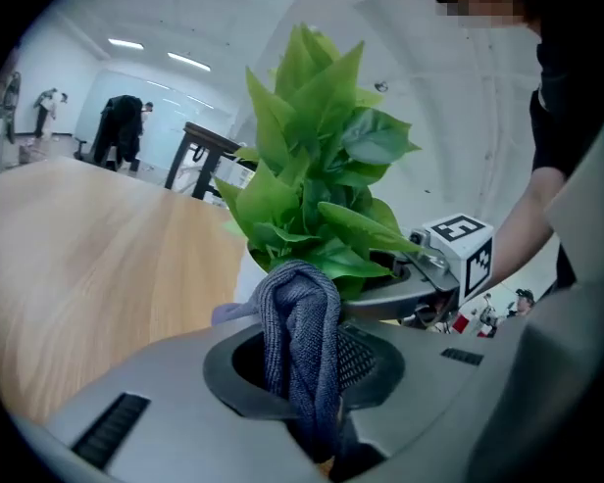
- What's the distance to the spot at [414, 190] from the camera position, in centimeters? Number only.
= 434.9
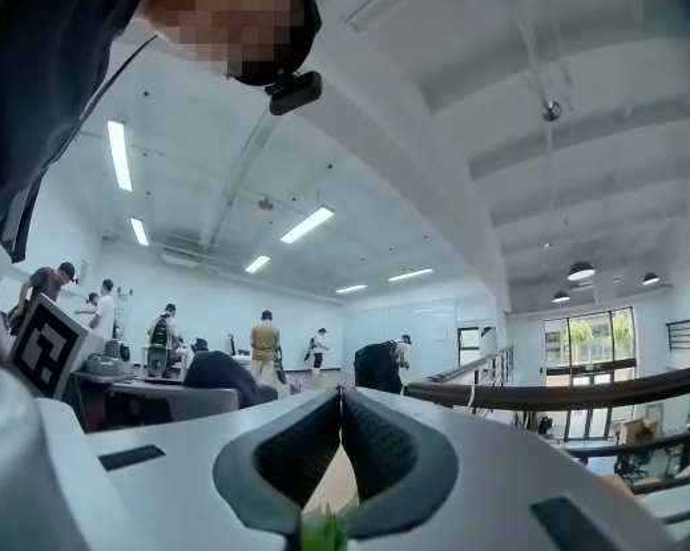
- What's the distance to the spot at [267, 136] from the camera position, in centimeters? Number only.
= 194.9
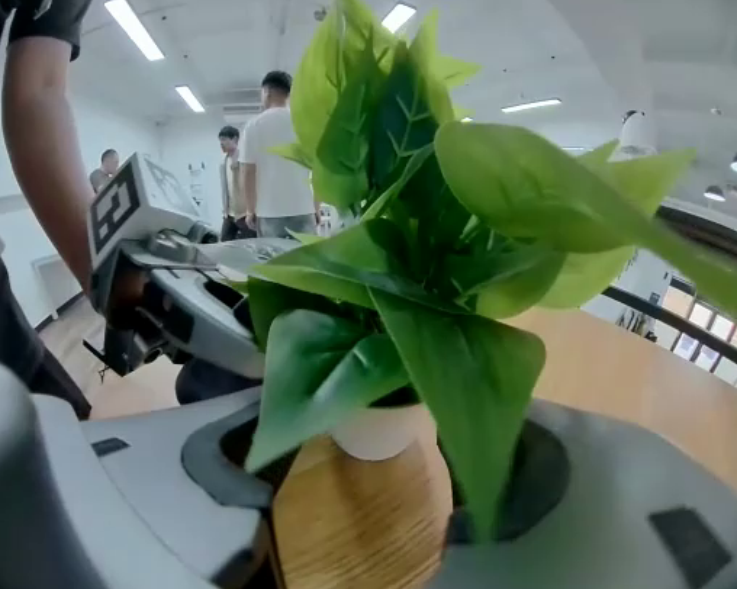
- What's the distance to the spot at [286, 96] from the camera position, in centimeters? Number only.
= 97.2
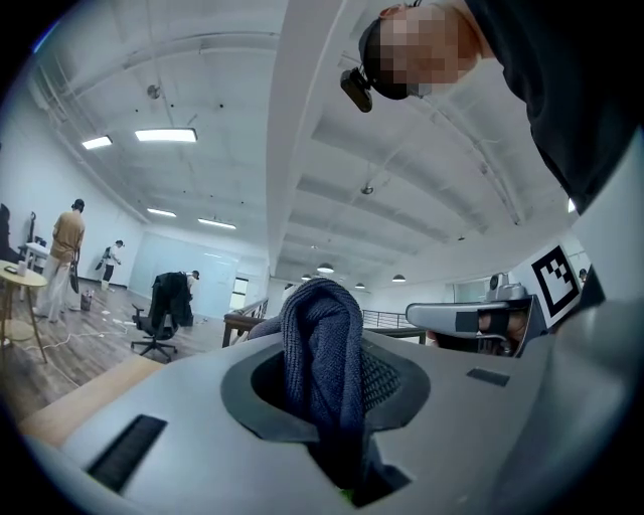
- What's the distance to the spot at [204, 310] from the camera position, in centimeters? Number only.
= 379.2
